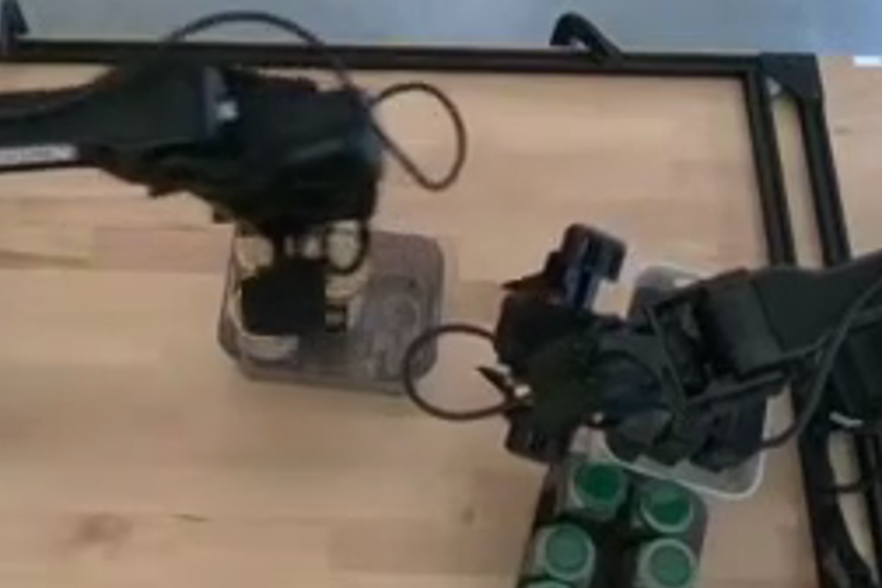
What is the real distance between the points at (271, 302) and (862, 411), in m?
0.504
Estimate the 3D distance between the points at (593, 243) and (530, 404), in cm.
13.2
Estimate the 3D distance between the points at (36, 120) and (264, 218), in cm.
17.5
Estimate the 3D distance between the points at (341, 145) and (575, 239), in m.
0.241
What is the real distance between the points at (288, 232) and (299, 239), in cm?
1.3
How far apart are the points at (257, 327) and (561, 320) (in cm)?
21.8
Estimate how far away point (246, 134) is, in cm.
69.0
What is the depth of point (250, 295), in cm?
80.6
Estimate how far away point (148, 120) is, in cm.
66.0
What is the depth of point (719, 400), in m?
0.705
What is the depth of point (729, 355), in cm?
69.9
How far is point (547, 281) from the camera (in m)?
0.861
